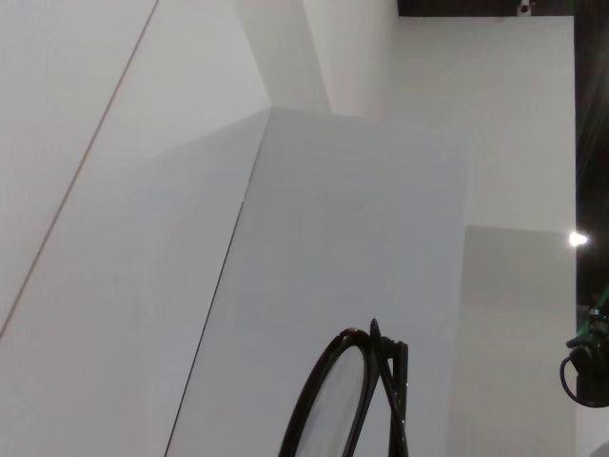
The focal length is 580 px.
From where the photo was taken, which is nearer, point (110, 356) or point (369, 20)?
point (110, 356)

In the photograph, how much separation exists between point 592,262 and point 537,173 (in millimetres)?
3190

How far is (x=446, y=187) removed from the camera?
3.281 feet

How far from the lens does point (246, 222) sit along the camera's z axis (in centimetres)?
98.2

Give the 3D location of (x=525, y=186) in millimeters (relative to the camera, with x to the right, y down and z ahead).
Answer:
(806, -160, 2069)

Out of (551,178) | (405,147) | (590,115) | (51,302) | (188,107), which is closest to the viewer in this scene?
(51,302)

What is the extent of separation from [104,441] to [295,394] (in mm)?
266

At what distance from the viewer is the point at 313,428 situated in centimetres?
80.0

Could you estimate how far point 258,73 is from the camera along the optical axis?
3.436 feet

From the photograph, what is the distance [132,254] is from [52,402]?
0.188 metres

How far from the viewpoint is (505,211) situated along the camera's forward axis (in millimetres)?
2024

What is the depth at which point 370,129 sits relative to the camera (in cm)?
108.0

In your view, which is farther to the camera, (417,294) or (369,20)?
(369,20)

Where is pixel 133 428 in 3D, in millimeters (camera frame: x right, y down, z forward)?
(-205, 247, 728)

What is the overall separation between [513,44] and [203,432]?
226.1 centimetres

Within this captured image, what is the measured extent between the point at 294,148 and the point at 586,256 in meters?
4.496

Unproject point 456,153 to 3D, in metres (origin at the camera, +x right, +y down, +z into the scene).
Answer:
(0.282, -0.138, 1.039)

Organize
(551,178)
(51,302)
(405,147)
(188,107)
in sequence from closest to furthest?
1. (51,302)
2. (188,107)
3. (405,147)
4. (551,178)

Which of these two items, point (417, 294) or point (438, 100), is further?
point (438, 100)

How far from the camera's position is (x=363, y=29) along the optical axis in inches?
80.30

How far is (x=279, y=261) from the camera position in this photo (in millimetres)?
940

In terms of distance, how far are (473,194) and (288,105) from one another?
39.07 inches

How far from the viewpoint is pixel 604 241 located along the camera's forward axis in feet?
15.550
